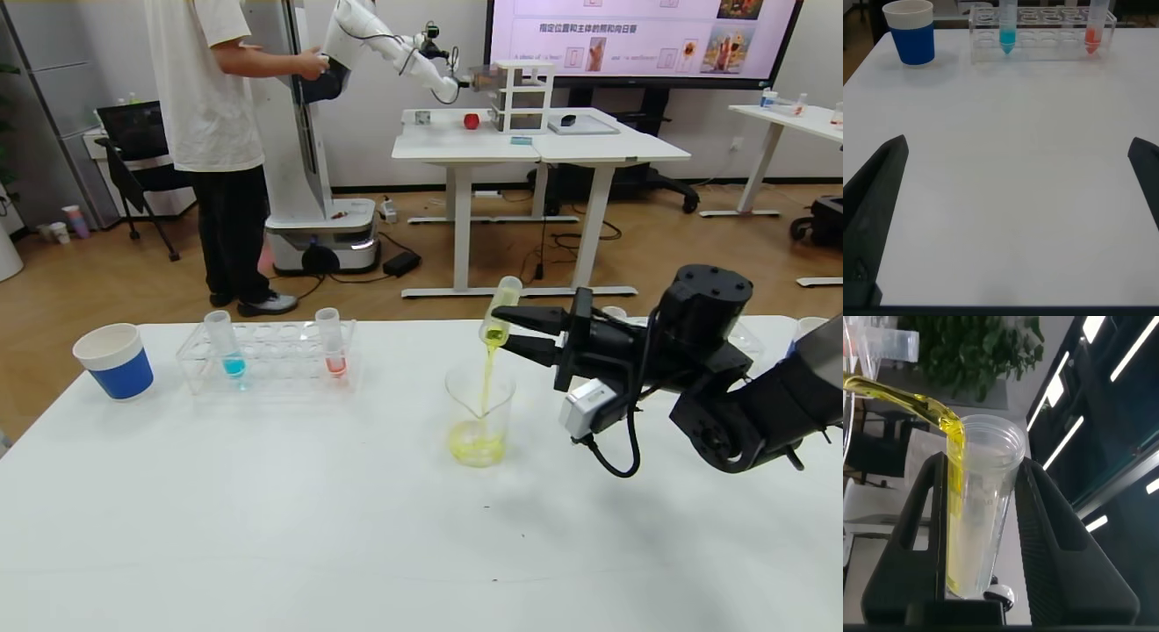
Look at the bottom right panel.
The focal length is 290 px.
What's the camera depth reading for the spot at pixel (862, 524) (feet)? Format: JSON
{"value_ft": 5.9}
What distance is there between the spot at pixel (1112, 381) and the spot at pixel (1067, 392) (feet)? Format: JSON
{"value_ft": 3.6}
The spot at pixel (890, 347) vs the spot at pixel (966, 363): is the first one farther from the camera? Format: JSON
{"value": false}
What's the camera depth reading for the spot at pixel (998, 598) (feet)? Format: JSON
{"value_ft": 6.1}
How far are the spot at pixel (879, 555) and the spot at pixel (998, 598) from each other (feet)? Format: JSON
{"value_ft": 5.6}
